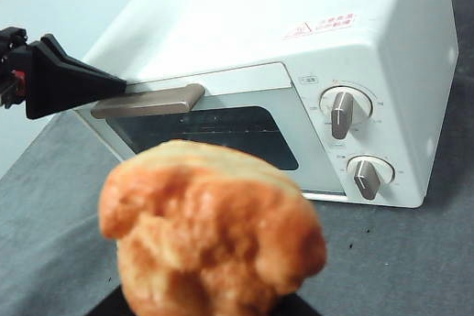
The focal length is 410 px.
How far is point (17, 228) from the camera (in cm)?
73.7
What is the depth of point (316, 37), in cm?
28.0
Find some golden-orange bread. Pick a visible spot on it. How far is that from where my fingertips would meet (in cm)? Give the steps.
Where the fingertips would meet: at (203, 272), depth ≈ 12.3 cm
Golden-orange bread: at (217, 234), depth ≈ 8.0 cm
Forward = object depth - fingertip depth = 8.0 - 12.3 = -4.3 cm
Right of the fingertips ≈ 0.2 cm
Down from the fingertips ≈ -1.8 cm
Straight-line distance = √(forward² + right² + down²) = √((-4.3)² + 0.2² + (-1.8)²) = 4.7 cm
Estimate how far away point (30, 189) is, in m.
0.812
